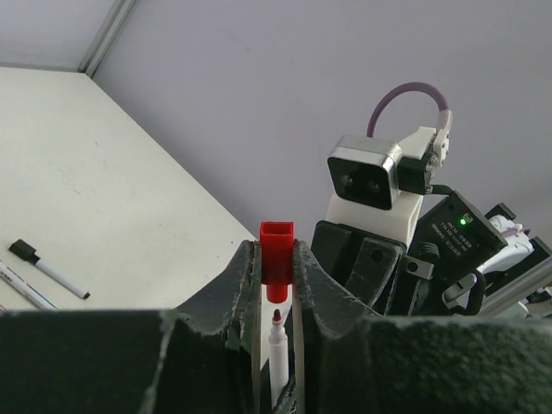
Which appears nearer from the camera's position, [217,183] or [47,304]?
[47,304]

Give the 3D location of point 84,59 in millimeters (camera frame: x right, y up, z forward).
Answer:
(-444, 342, 839)

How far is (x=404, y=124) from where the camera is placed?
27.41 inches

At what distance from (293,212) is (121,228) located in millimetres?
375

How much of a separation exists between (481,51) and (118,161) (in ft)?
2.248

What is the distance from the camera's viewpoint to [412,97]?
681 mm

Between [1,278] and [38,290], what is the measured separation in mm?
38

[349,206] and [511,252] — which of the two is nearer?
[349,206]

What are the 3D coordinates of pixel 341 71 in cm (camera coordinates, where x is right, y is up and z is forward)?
(12.9, 26.6, 70.8)

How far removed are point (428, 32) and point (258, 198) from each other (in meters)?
0.469

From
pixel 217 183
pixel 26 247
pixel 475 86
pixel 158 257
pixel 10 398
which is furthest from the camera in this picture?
pixel 217 183

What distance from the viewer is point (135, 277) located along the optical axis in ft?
1.698

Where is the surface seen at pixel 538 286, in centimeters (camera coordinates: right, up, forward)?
(48.6, -14.7, 66.3)

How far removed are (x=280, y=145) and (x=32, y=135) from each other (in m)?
0.449

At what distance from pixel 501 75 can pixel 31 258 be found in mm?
772

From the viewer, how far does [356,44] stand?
2.256ft

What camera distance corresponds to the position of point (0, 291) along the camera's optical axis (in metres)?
0.382

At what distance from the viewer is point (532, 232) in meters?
0.679

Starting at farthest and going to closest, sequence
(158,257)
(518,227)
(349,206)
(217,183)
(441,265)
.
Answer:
1. (217,183)
2. (158,257)
3. (518,227)
4. (441,265)
5. (349,206)

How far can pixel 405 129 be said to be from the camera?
69.9 cm

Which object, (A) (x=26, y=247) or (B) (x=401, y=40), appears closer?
(A) (x=26, y=247)

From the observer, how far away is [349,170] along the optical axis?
0.226 metres

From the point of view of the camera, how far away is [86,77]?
817 millimetres
